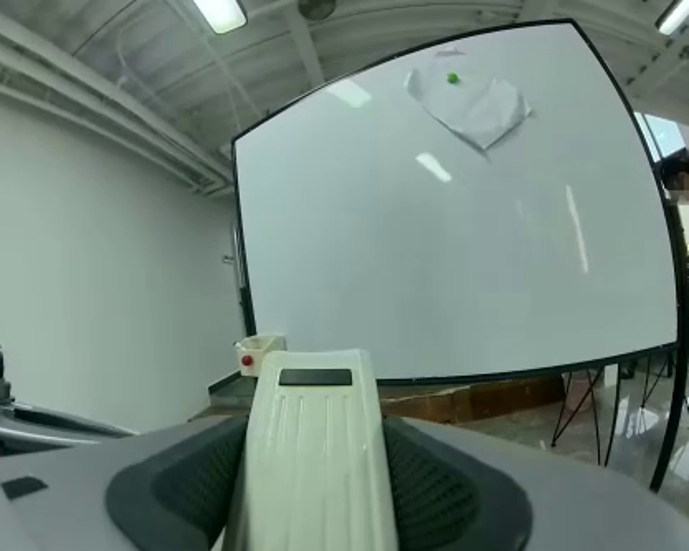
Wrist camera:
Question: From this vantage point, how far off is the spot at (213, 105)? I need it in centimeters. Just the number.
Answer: 172.3

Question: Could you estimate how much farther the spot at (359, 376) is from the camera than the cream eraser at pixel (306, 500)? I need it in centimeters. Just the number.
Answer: 4.3

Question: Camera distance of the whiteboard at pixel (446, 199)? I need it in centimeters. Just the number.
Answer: 55.2

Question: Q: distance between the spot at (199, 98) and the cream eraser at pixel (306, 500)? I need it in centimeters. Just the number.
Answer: 245.0

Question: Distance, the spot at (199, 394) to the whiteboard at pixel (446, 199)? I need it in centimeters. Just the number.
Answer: 254.6

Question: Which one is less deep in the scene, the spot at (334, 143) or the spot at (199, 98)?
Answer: spot at (334, 143)

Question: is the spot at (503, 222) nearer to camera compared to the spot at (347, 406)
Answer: no

